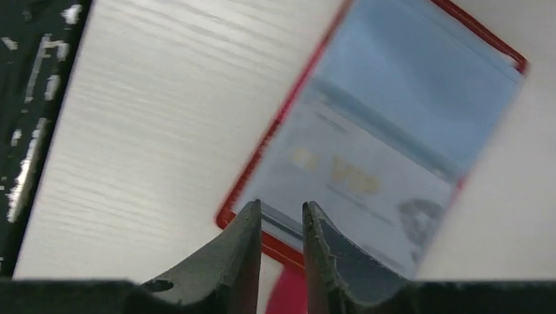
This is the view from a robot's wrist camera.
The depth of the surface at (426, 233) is 7.8 in.
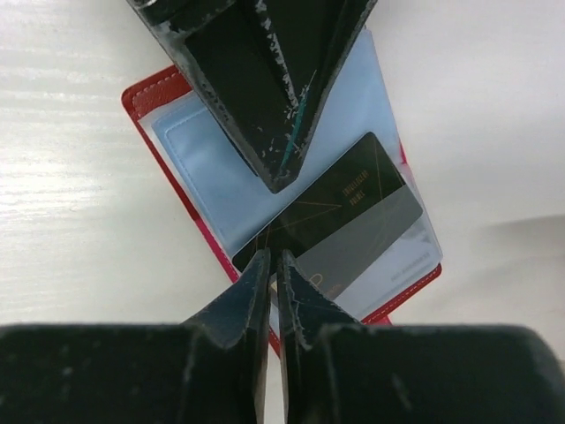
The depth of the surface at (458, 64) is 7.5 in.
